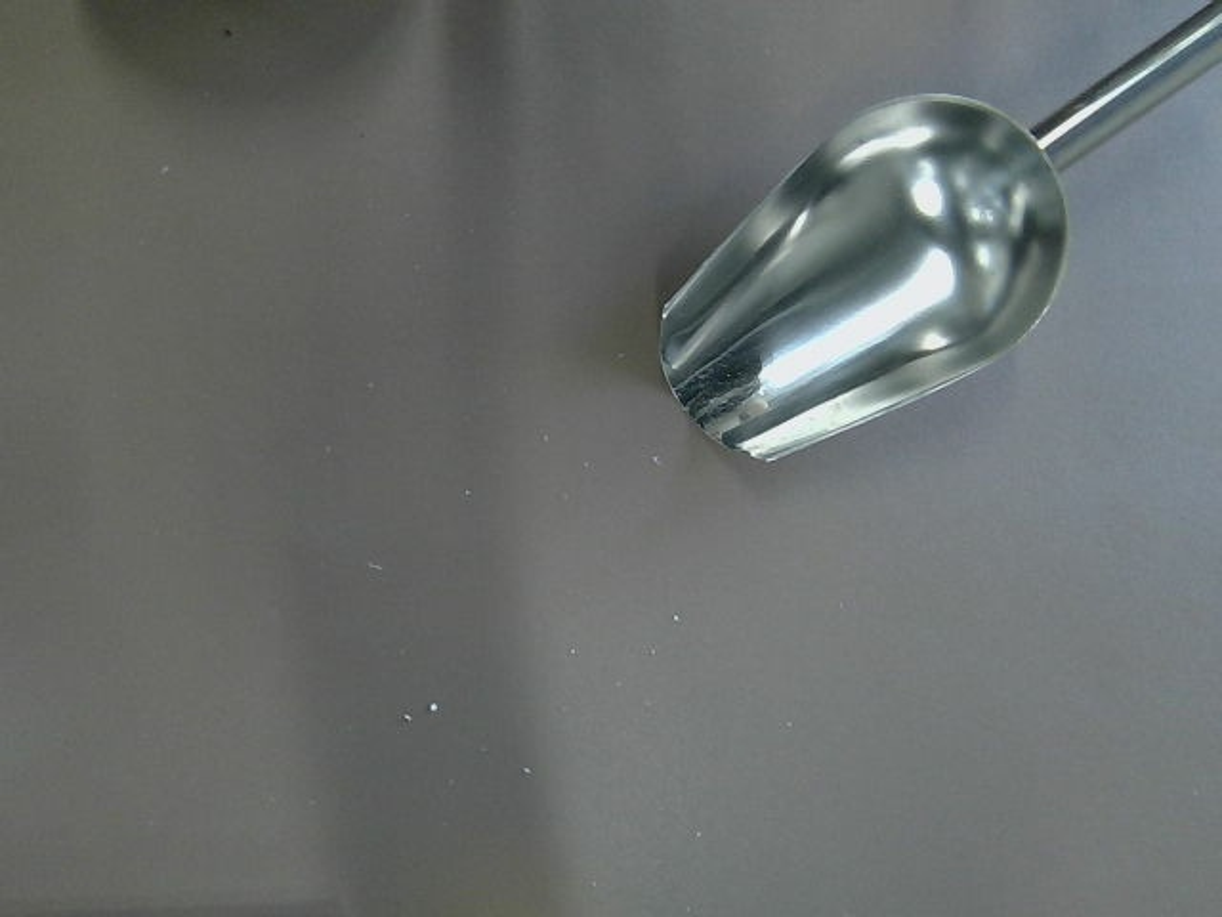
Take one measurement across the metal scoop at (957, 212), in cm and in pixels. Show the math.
Real size ≈ 9.4 cm
Endpoints: (878, 106), (1037, 319)
Size in pixels = √((1037 - 878)² + (319 - 106)²) = 266 px
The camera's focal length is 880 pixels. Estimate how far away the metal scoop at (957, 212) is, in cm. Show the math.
Depth = focal length × real size / size in pixels = 880 × 9.4 / 266 = 31.1 cm
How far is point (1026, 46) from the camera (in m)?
0.342
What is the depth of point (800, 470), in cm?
34.7
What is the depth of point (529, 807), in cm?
35.2
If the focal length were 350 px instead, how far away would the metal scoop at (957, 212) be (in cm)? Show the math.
Depth = focal length × real size / size in pixels = 350 × 9.4 / 266 = 12.4 cm
